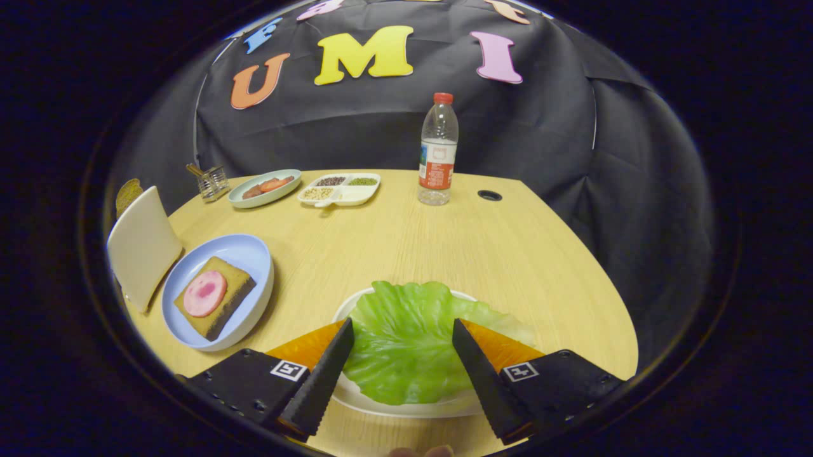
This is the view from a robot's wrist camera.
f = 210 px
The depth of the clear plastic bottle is 29 centimeters.
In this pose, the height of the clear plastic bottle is 20 centimeters.
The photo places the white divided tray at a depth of 38 centimeters.
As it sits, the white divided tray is 2 centimeters tall.
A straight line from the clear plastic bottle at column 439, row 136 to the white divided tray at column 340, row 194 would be 23 centimeters long.
